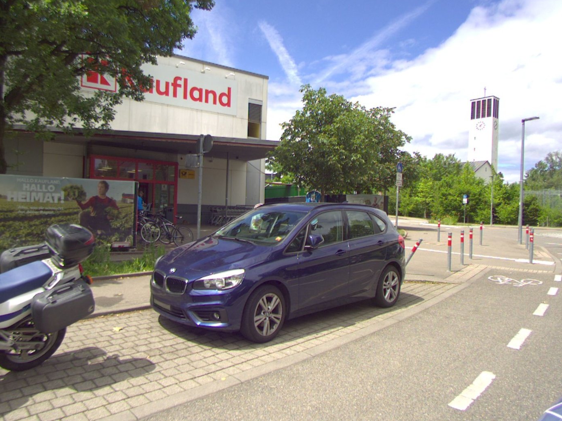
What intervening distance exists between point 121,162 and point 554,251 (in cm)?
2106

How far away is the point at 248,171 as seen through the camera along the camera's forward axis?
2839 centimetres

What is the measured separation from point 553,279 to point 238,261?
26.6ft

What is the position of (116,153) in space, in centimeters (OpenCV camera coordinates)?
(-971, -322, 2293)

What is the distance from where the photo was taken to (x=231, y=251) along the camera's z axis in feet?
15.6

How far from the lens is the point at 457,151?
66130 millimetres

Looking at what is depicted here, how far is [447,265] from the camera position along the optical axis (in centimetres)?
1106

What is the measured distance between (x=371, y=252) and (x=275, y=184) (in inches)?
1190

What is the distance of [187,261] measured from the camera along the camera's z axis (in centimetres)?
471

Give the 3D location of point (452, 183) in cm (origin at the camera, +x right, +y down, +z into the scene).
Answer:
(2072, -317, 5222)

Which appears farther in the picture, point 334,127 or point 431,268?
point 334,127

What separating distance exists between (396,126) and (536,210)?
2740 centimetres

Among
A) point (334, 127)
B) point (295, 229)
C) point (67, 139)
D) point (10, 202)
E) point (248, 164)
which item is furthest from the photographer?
point (248, 164)

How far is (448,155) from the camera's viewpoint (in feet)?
217

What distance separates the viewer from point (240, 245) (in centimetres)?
490

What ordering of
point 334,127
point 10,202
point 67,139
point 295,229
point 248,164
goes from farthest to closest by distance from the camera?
point 248,164
point 67,139
point 334,127
point 10,202
point 295,229

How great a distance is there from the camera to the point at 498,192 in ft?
161

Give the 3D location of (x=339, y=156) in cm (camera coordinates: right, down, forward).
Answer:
(233, -210, 1677)

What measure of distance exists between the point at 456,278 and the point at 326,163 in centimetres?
910

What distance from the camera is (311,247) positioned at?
5205mm

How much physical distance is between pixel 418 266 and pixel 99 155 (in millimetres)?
16948

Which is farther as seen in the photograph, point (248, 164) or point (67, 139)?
point (248, 164)

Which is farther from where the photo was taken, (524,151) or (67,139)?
(67,139)
